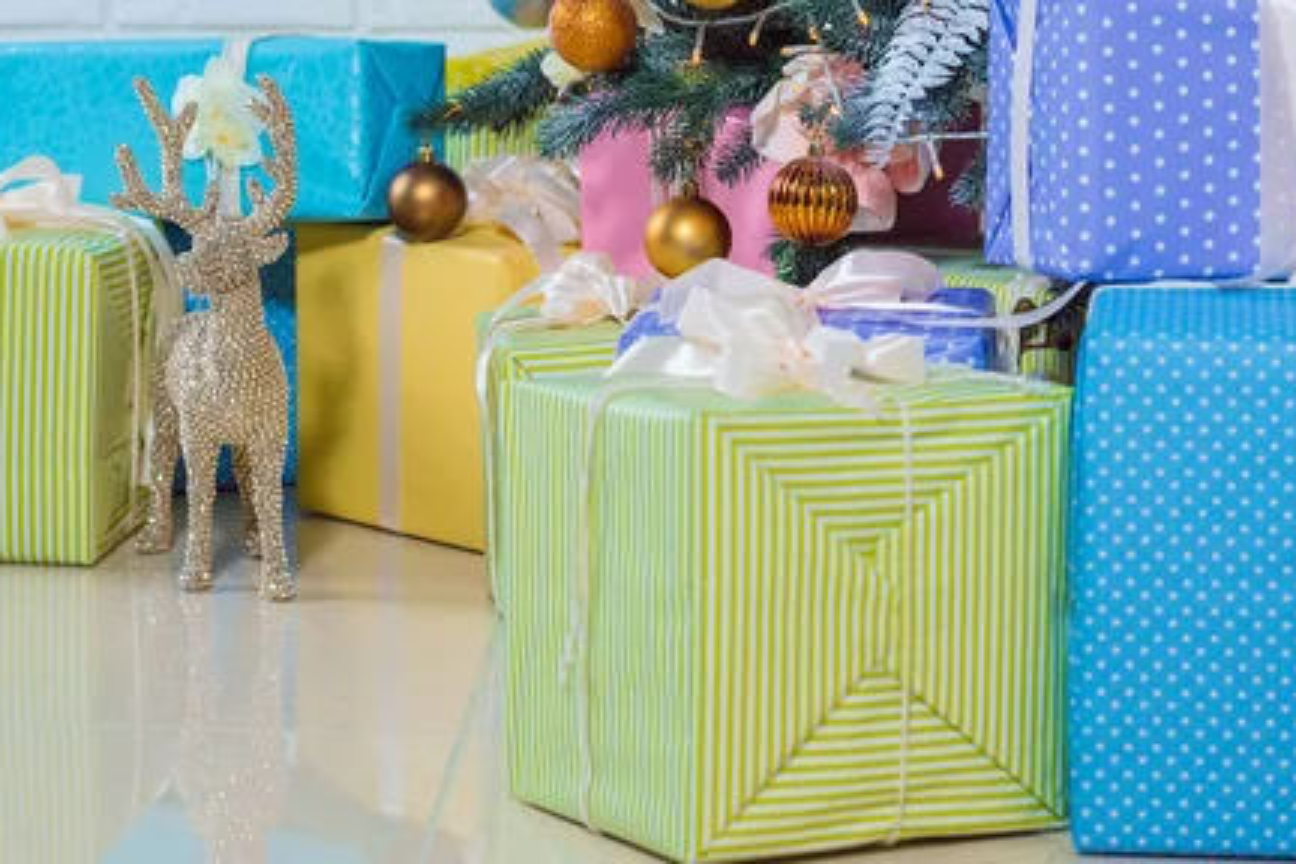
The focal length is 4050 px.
From where the picture was taken, the pink gift box at (742,202) is about 9 feet away.
The wrapped gift box at (787,616) appears at a camera distance of 7 feet.
Point (772,364) and the turquoise gift box at (109,115) differ in depth, and the closer of them is point (772,364).
